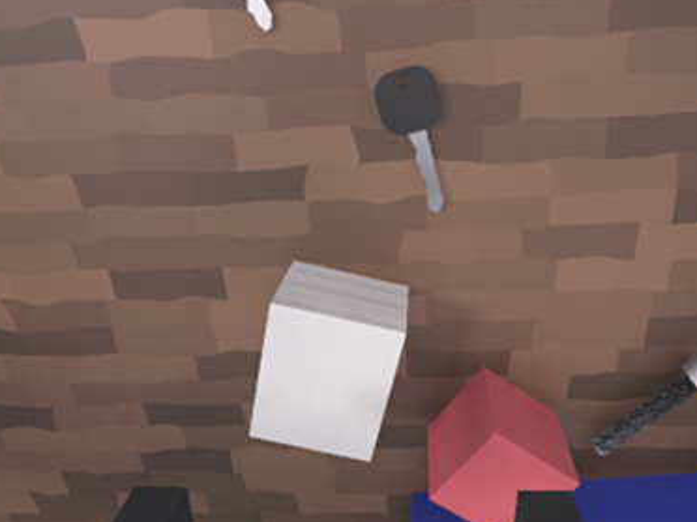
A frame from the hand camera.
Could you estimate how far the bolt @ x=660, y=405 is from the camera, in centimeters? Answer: It's about 20.0 centimeters away.
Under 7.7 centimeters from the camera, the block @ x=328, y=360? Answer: No
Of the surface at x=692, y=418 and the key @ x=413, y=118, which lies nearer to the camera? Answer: The key @ x=413, y=118 is nearer.
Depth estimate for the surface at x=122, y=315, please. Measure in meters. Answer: Roughly 0.225 meters from the viewpoint.
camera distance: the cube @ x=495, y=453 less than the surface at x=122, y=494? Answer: Yes
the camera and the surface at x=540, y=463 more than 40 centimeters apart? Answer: No
